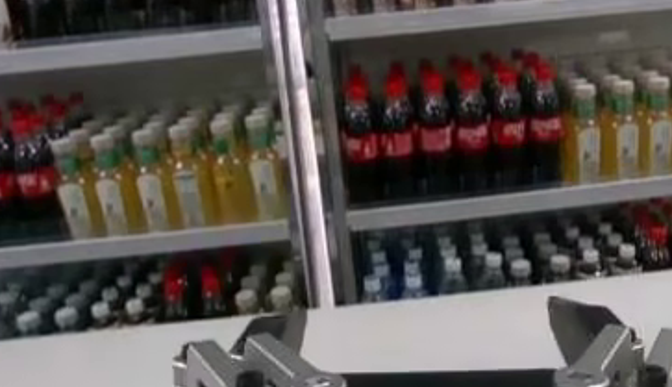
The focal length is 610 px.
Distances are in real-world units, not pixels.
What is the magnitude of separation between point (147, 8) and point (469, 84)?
61.5 cm

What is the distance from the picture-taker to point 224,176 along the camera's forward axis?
1204 mm

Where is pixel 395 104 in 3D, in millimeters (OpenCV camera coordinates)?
(116, -169, 1149)

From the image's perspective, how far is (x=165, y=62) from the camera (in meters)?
1.482

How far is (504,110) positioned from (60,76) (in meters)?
1.037

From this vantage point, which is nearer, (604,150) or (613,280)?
(613,280)

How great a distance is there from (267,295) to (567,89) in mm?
746

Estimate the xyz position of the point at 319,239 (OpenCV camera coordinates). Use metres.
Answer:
(-0.025, 0.080, 1.075)

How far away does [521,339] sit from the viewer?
54.7 cm

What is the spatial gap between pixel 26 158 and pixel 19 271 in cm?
38.0

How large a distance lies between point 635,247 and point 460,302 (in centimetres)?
73.5

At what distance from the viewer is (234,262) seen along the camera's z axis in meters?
1.367

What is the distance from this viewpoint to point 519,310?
1.963ft

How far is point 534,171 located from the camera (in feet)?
3.801

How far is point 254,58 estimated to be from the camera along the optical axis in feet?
4.825

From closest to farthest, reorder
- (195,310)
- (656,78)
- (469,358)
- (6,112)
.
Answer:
(469,358)
(656,78)
(195,310)
(6,112)

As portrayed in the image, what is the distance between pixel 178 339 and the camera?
64.1 cm

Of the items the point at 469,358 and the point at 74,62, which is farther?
the point at 74,62

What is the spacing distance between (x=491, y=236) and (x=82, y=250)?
0.845 meters

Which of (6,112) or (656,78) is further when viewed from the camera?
(6,112)

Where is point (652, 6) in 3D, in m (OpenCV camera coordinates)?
(0.582, -0.344, 1.040)

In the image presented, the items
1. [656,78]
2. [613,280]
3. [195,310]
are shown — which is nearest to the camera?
[613,280]

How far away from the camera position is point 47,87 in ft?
4.957
